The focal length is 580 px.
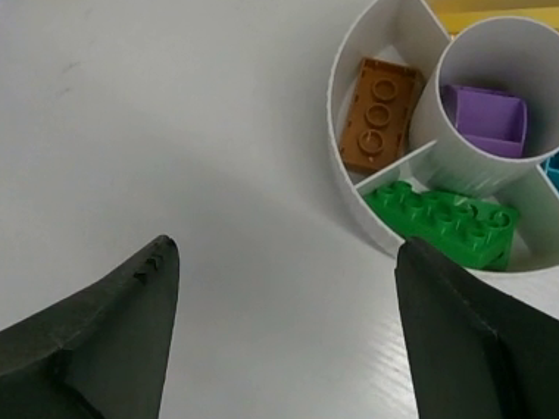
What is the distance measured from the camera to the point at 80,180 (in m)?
0.357

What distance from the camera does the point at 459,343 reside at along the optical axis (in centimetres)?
9.5

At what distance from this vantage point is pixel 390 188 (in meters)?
0.287

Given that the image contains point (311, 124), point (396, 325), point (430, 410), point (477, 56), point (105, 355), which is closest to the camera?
point (105, 355)

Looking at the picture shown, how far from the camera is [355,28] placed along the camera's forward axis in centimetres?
26.3

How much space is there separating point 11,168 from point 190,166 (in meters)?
0.114

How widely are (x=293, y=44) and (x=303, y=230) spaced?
0.118m

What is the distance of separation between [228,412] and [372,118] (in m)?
0.180

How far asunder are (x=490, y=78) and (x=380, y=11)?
2.45 inches

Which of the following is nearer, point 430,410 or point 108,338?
point 108,338

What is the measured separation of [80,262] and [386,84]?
206 millimetres

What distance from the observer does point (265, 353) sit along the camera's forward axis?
1.092 feet

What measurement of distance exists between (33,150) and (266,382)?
0.201 metres

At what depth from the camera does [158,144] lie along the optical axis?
357mm

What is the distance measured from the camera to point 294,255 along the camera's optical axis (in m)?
0.340

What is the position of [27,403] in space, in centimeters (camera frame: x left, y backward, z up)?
(2.8, -6.6, -2.1)

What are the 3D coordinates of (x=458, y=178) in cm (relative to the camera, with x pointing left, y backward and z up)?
(-8.4, -27.1, 1.5)

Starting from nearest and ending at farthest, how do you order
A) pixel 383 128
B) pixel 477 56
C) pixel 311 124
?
pixel 477 56 < pixel 383 128 < pixel 311 124

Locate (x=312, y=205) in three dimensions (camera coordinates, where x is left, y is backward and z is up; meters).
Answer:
(-0.020, -0.343, 0.003)

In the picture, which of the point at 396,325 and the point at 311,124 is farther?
the point at 311,124

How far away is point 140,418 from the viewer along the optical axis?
4.51 inches

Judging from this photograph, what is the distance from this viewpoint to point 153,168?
1.163 feet

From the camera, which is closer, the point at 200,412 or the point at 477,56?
the point at 477,56
